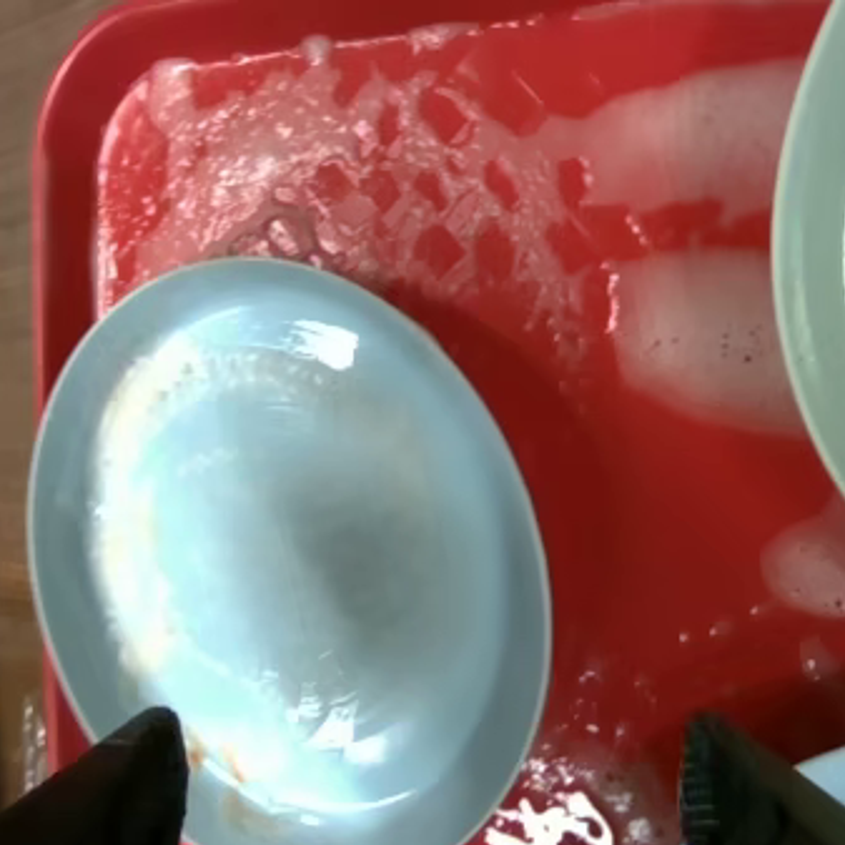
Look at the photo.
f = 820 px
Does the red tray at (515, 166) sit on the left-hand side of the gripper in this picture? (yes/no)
No
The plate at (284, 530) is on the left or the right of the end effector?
Left
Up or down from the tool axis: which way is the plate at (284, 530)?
Down
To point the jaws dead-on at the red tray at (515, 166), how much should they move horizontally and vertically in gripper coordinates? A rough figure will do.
Right: 2 centimetres, then up: 5 centimetres
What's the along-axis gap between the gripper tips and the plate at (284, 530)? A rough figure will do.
About 14 centimetres
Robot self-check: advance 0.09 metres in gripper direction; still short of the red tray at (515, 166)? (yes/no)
Yes
